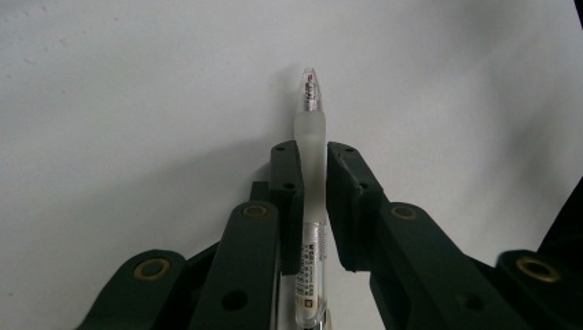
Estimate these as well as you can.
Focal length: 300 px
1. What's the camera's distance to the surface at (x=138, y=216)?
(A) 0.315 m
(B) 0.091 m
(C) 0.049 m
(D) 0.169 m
(B) 0.091 m
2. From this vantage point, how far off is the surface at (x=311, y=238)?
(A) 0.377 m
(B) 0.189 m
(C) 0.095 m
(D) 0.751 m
(C) 0.095 m
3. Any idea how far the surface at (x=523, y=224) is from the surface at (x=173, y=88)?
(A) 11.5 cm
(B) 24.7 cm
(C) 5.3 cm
(B) 24.7 cm
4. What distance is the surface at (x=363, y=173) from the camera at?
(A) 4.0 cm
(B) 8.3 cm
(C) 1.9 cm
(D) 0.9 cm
(B) 8.3 cm
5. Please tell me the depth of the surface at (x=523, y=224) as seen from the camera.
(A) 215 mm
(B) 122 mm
(A) 215 mm
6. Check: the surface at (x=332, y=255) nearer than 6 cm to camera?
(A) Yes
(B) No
(B) No
